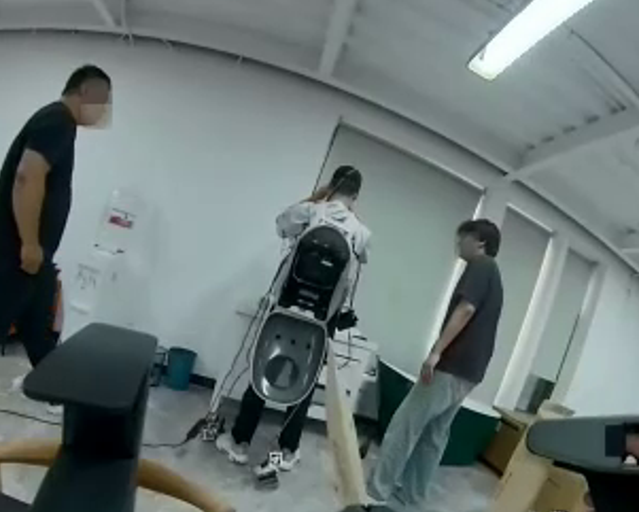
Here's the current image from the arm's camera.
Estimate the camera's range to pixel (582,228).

313.0 centimeters

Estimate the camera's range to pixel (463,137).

279.2 centimeters

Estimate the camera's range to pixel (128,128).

267.5 centimeters

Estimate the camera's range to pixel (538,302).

303.3 centimeters

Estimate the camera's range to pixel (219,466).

142.1 centimeters

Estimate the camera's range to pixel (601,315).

302.6 centimeters

